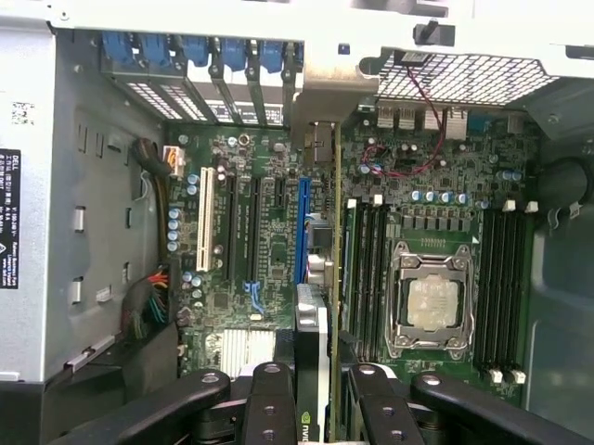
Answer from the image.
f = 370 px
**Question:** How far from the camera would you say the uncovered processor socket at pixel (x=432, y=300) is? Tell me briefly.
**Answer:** Approximately 31.5 centimeters.

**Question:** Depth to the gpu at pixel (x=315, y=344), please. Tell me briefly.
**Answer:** 12.5 centimeters.

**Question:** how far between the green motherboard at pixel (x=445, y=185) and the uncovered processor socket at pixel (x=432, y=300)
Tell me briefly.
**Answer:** Just about 10.1 centimeters.

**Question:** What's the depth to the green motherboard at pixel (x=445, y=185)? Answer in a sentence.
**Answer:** I'd say 31.9 centimeters.

